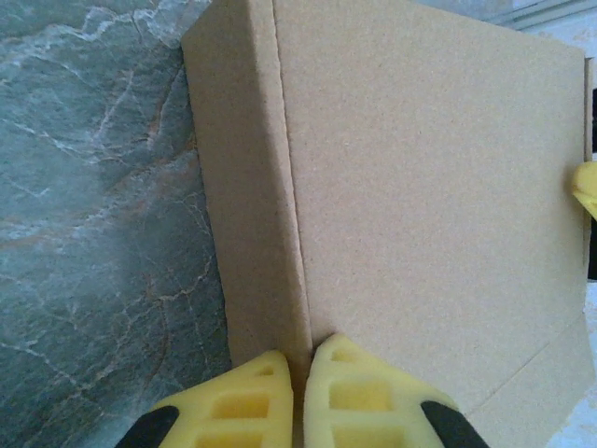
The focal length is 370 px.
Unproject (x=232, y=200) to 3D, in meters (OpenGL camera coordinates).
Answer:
(-0.015, 0.006, -0.092)

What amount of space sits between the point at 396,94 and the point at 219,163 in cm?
5.1

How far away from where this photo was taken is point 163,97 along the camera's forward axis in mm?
100

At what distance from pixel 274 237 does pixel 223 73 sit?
3.9 centimetres

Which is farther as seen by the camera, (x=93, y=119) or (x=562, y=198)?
(x=562, y=198)

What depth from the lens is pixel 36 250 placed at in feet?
0.252

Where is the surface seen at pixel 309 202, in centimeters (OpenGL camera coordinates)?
(0.3, 0.5, -8.2)

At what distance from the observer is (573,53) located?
6.85 inches

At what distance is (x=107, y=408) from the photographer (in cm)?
8.8

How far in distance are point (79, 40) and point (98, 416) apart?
88mm

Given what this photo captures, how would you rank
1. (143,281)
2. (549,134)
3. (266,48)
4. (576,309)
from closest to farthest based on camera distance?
1. (266,48)
2. (143,281)
3. (549,134)
4. (576,309)

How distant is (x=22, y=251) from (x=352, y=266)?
7.2 cm

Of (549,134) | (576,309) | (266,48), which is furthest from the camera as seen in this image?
(576,309)

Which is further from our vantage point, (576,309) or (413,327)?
(576,309)

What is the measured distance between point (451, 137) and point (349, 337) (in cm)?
7.2

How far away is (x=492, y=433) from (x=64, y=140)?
0.179 m

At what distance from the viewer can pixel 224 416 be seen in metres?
0.070

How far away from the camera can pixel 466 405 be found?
0.133 m

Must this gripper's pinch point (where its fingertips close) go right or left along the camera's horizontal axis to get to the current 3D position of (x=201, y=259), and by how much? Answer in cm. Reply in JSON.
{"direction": "left", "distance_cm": 2.9}

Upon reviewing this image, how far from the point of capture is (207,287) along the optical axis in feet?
0.365

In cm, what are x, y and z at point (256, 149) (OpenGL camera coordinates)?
(-0.8, 1.6, -7.9)

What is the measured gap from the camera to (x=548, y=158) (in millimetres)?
164

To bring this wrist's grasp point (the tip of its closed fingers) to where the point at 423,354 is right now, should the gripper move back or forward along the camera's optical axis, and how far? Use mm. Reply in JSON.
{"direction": "forward", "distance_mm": 20}

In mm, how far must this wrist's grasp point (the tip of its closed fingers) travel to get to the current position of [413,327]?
39

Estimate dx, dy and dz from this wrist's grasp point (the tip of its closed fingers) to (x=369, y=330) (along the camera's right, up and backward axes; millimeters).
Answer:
(19, 7, -4)

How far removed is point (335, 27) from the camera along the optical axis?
0.274 ft

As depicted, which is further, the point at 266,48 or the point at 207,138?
the point at 207,138
